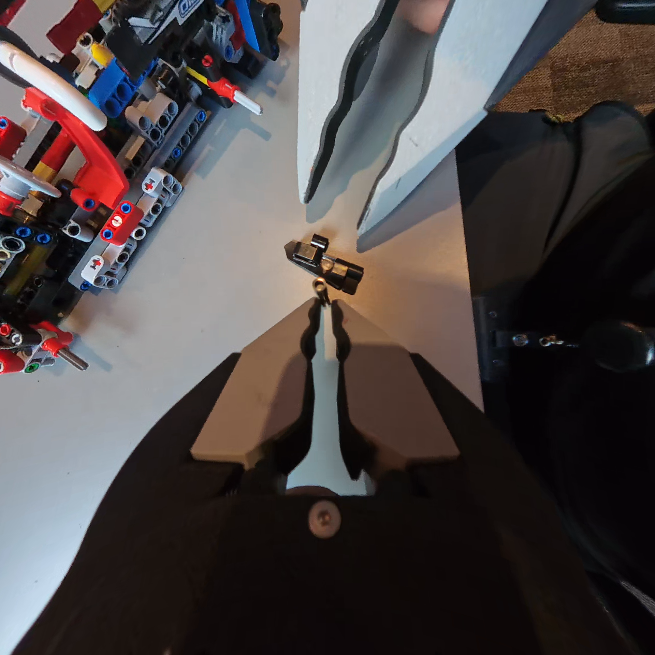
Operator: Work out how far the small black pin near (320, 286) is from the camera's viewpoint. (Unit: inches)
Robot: Around 6 in.
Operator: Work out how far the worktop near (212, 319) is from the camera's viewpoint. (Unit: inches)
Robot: Around 6 in.
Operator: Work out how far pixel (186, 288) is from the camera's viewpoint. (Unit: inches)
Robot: Around 6 in.
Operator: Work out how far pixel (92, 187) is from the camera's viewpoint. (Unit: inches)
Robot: Around 5 in.
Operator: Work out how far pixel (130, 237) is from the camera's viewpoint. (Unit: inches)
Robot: Around 6 in.
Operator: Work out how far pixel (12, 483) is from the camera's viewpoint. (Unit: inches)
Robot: Around 6 in.
